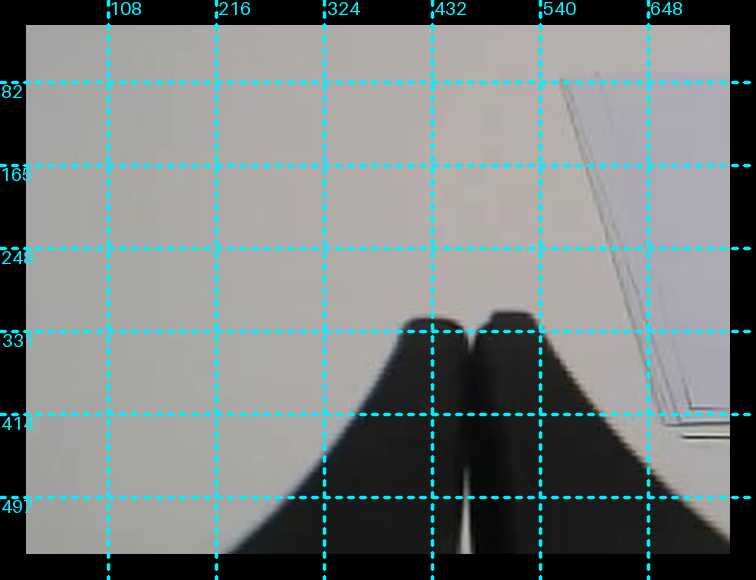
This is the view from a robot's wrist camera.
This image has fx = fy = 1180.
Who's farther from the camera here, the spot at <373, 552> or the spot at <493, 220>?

The spot at <493, 220>.

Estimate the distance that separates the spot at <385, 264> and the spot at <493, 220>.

Roughly 4.9 centimetres.

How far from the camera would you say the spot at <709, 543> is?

Roughly 7.7 centimetres.

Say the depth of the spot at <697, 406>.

Roughly 38.4 centimetres.

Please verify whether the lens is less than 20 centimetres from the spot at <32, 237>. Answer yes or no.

No.

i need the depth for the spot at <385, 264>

Roughly 43.2 centimetres.

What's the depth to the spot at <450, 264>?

Roughly 43.3 centimetres.

